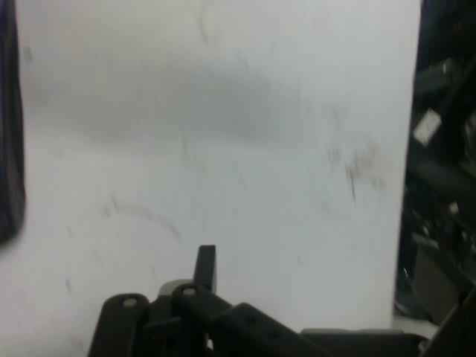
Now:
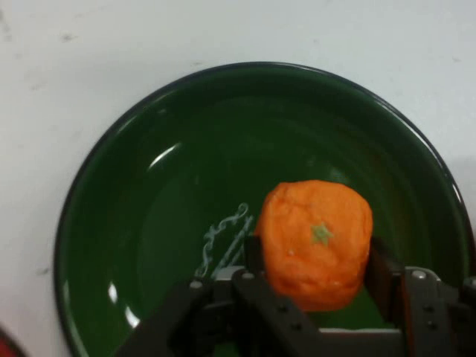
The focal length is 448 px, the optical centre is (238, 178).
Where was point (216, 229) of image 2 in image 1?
out of view
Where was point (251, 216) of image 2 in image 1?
out of view
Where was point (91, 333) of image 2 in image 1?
out of view
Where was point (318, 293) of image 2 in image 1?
out of view
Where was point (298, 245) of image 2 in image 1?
out of view
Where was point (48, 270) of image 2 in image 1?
out of view
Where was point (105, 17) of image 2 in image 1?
out of view
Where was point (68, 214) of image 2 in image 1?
out of view
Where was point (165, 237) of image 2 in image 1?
out of view
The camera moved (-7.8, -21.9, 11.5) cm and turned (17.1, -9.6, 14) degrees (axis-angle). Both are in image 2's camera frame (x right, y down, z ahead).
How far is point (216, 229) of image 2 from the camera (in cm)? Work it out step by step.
Match in image 1: out of view, so can't triangulate
Depth by eye ≈ 27.3 cm
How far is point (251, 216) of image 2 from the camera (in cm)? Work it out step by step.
Match in image 1: out of view, so can't triangulate
Depth by eye ≈ 27.4 cm
